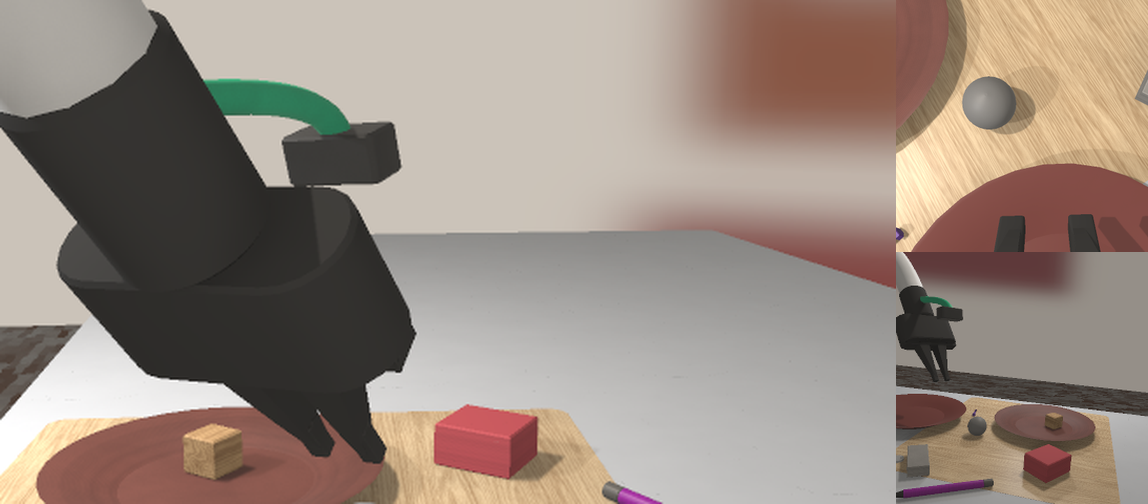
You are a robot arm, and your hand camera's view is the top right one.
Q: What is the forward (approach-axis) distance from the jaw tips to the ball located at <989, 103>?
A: 9.5cm
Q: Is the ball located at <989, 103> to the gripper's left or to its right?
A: left
